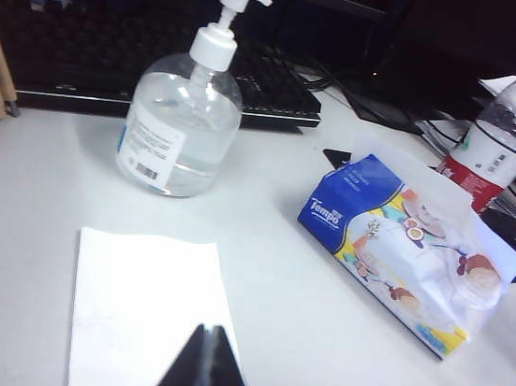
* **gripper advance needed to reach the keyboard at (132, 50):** 14.4 inches
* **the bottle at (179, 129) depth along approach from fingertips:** 8.3 inches
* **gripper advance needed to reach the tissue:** 4.7 inches
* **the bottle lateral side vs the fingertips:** left
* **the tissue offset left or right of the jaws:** left: 2.2 inches
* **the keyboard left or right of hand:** left
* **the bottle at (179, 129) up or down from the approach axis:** down
